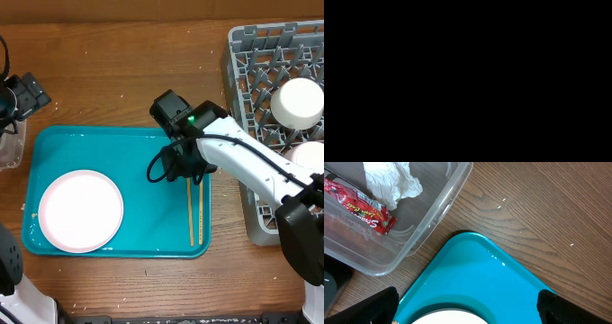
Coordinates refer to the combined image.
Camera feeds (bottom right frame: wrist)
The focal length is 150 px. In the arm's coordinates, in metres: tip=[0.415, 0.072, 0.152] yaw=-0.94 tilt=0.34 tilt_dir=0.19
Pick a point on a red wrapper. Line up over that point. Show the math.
Red wrapper: pixel (360, 205)
Where the gripper would land: (453, 250)
Error right in the image ≈ -0.124 m
Error up in the image ≈ 0.068 m
Image right, in the arm's axes = (cos(yaw), sin(yaw)) = (cos(-0.94), sin(-0.94)) = (0.590, -0.808)
Image up, in the arm's axes = (-sin(yaw), cos(yaw)) = (0.808, 0.590)
Move = error right × image right + error up × image up = -0.124 × (0.590, -0.808) + 0.068 × (0.808, 0.590) = (-0.018, 0.140) m
Goal = tip + move = (0.415, 0.072) + (-0.018, 0.140) = (0.397, 0.212) m
Distance to move = √((-0.018)² + 0.140²) = 0.141 m
Lined up before the move (within 0.02 m)? 0.141 ≥ 0.02, so no
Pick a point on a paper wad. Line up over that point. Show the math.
Paper wad: pixel (392, 182)
Where the gripper would land: (453, 250)
Error right in the image ≈ -0.078 m
Error up in the image ≈ 0.094 m
Image right, in the arm's axes = (cos(yaw), sin(yaw)) = (cos(-0.94), sin(-0.94)) = (0.590, -0.808)
Image up, in the arm's axes = (-sin(yaw), cos(yaw)) = (0.808, 0.590)
Move = error right × image right + error up × image up = -0.078 × (0.590, -0.808) + 0.094 × (0.808, 0.590) = (0.030, 0.118) m
Goal = tip + move = (0.415, 0.072) + (0.030, 0.118) = (0.445, 0.190) m
Distance to move = √(0.030² + 0.118²) = 0.122 m
Lined up before the move (within 0.02 m)? 0.122 ≥ 0.02, so no
